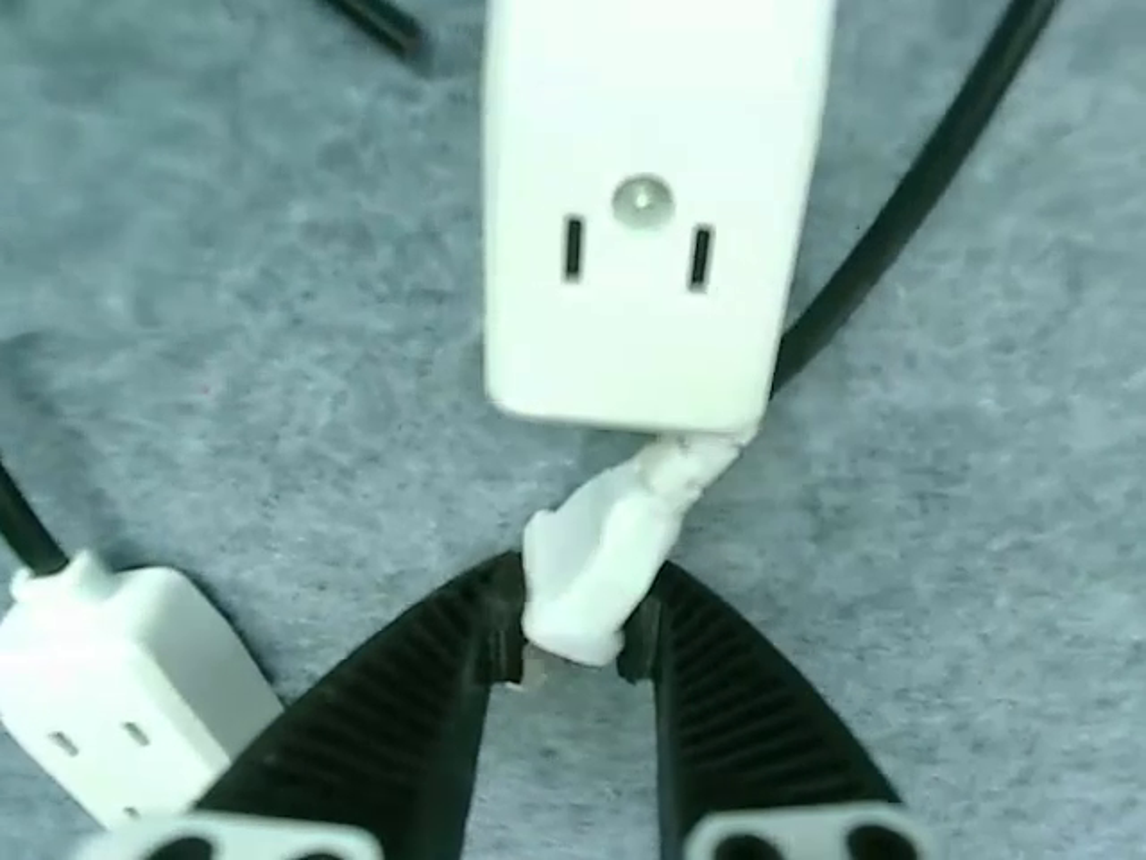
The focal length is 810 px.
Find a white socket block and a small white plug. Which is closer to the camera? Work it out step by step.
White socket block: pixel (645, 214), depth ≈ 7.5 cm
Small white plug: pixel (600, 547), depth ≈ 10.3 cm
Compare the depths: 7.5 < 10.3
Answer: white socket block
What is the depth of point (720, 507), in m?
0.122
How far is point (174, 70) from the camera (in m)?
0.092
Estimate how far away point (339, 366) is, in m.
0.112
